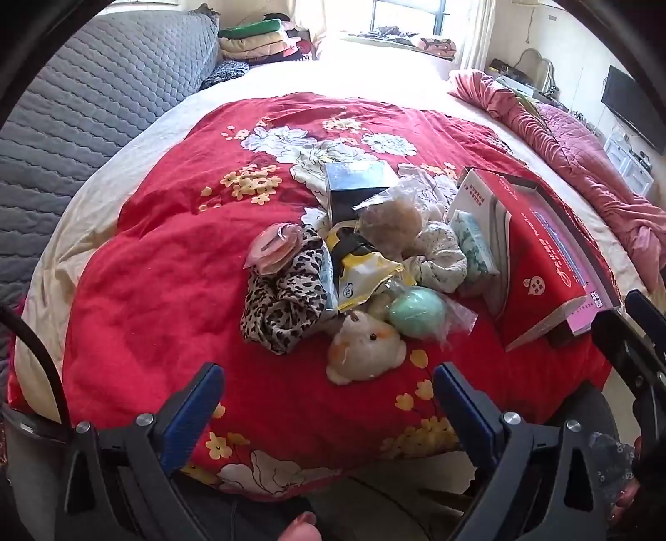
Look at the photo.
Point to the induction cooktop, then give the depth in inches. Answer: The camera can't see the induction cooktop from here.
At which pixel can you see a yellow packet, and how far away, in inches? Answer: (362, 266), 7.6 inches
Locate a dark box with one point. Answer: (354, 183)
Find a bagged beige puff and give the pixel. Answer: (391, 219)
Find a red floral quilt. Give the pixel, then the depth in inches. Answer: (175, 266), 9.2 inches
